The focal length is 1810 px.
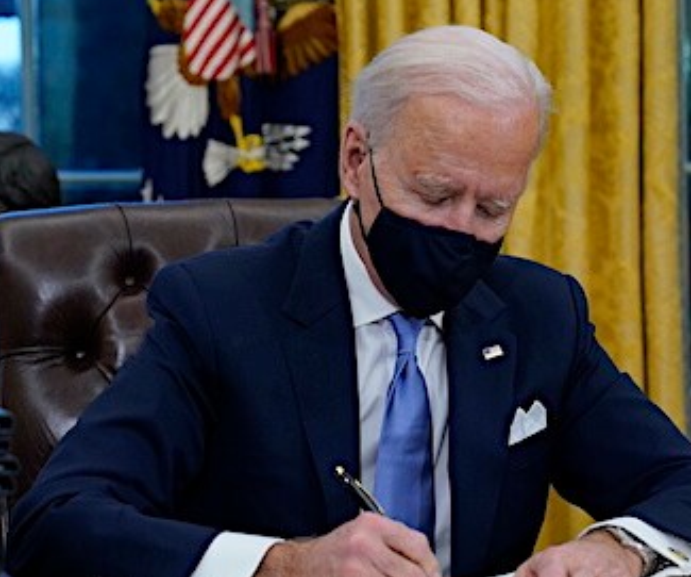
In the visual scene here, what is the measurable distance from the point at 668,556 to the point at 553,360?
52 cm

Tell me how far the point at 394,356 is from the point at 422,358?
37mm

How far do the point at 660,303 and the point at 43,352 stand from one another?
152cm

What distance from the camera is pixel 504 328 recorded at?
218 cm

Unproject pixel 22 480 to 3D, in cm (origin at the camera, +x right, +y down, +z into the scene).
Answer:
(-42, 25, 236)

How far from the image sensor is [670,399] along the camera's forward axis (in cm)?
350

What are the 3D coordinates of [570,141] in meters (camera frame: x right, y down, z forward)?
(0.43, -0.28, 3.48)

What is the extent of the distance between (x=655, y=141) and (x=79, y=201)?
1.17 meters

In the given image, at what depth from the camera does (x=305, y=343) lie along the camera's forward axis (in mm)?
2095

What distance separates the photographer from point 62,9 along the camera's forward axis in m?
3.71

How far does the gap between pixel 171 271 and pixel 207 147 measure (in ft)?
4.33

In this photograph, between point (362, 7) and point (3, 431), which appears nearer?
point (3, 431)

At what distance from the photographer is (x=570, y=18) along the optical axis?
348 cm

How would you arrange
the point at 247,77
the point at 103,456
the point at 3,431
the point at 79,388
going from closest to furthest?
1. the point at 3,431
2. the point at 103,456
3. the point at 79,388
4. the point at 247,77

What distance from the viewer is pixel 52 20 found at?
12.2ft

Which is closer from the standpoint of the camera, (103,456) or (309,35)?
(103,456)

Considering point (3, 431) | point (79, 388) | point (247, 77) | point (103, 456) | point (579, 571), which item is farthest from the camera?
point (247, 77)

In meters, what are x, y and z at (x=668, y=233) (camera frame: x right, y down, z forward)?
(0.63, -0.11, 3.52)

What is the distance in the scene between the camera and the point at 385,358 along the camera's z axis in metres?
2.13

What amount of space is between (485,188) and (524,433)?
0.31 meters

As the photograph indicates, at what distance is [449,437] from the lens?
2.08m

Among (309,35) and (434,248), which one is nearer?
(434,248)

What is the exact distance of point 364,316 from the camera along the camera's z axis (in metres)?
2.13
